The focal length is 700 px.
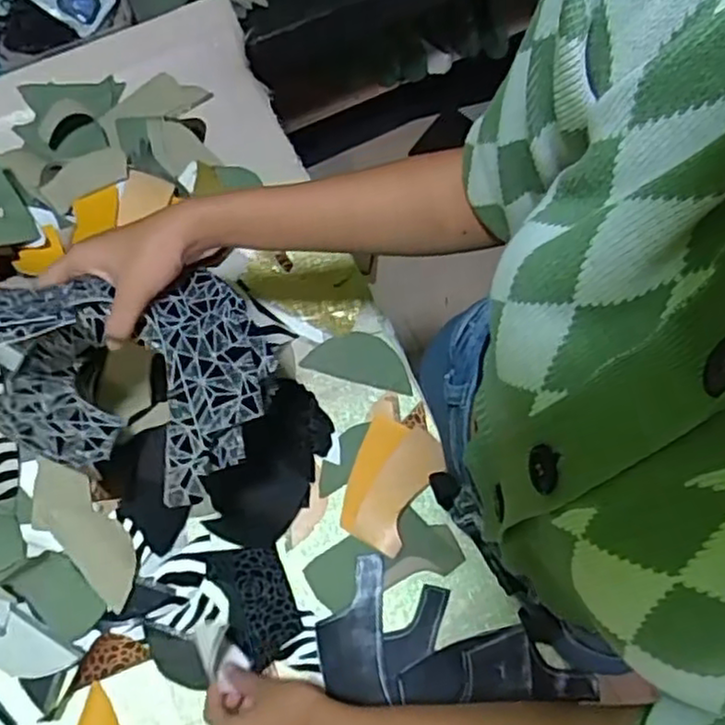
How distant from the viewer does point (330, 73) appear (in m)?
1.268

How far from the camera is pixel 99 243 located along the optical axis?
0.488 m

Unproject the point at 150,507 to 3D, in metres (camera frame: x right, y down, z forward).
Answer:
(-0.188, 0.129, 0.622)

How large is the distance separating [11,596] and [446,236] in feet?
1.578

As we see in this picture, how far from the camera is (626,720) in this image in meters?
0.384

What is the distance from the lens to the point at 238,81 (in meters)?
0.815

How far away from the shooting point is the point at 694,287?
245mm

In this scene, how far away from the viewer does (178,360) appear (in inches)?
19.22

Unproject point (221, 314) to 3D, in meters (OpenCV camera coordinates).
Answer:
(-0.104, -0.035, 0.515)

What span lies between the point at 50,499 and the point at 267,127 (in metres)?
0.462

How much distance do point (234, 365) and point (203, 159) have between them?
14.19 inches

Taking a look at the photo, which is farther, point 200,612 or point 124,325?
point 200,612

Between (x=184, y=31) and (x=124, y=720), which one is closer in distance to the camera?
(x=124, y=720)

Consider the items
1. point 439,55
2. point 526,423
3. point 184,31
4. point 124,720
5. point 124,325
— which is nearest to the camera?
point 526,423

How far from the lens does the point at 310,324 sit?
2.355 ft

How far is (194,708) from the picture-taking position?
0.607 metres

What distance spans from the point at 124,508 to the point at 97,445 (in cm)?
9.6

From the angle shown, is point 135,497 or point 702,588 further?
point 135,497

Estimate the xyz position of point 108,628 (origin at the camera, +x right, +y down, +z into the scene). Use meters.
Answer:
(-0.226, 0.237, 0.621)

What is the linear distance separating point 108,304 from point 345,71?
956mm

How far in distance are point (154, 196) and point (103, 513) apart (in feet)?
1.035

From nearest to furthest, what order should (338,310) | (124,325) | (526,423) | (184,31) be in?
(526,423)
(124,325)
(338,310)
(184,31)

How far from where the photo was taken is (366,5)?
38.62 inches
